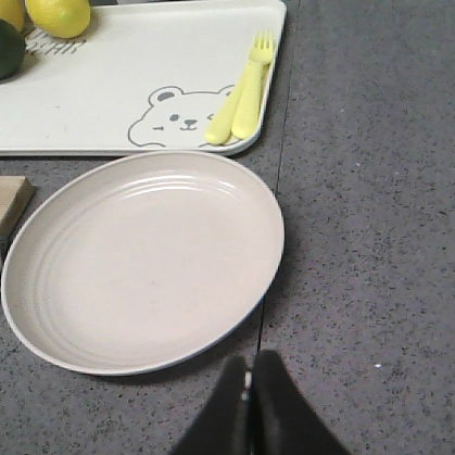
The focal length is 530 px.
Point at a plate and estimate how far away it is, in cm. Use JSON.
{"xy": [141, 263], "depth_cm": 39.4}
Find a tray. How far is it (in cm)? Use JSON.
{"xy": [101, 92], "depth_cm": 54.7}
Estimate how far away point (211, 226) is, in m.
0.406
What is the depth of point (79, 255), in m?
0.408
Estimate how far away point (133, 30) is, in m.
0.620
